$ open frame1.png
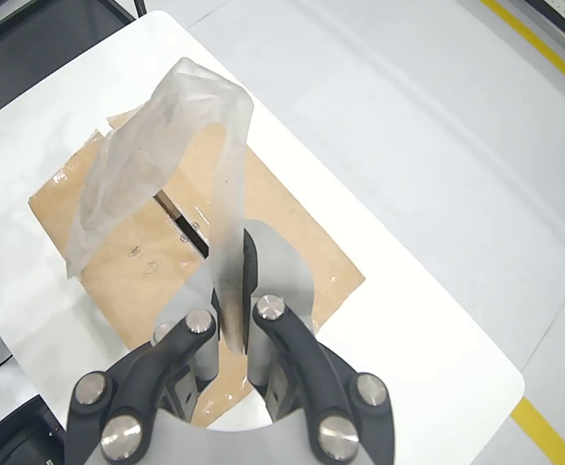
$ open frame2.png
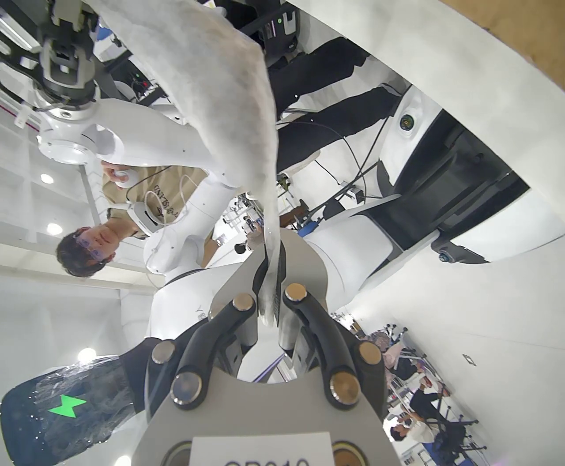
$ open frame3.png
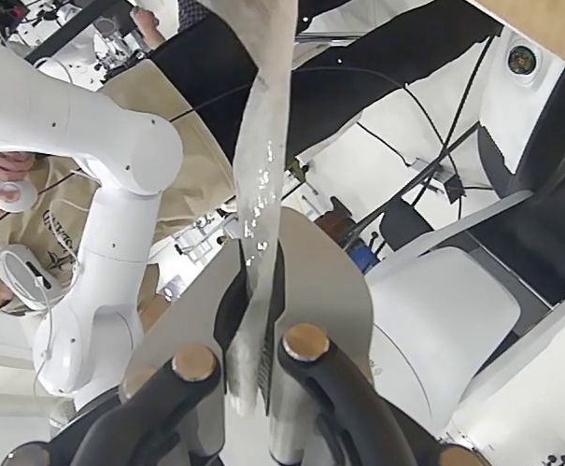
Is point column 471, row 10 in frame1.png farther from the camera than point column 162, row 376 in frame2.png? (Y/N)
Y
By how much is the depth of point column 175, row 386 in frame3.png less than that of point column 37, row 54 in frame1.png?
617 millimetres
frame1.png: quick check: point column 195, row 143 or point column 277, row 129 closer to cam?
Point column 195, row 143
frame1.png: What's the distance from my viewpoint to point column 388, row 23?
1473 millimetres
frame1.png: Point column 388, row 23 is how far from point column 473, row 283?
1297 millimetres
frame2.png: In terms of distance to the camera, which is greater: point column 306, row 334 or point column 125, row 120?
Point column 125, row 120
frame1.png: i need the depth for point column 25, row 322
393 millimetres
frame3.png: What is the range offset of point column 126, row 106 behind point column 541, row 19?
747 millimetres
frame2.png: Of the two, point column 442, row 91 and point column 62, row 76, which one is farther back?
Point column 442, row 91
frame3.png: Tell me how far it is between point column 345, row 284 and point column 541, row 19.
110 millimetres
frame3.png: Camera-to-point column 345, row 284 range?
99 millimetres
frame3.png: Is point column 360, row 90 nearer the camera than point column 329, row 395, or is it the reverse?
Point column 329, row 395
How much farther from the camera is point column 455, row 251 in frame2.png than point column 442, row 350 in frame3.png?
240 millimetres
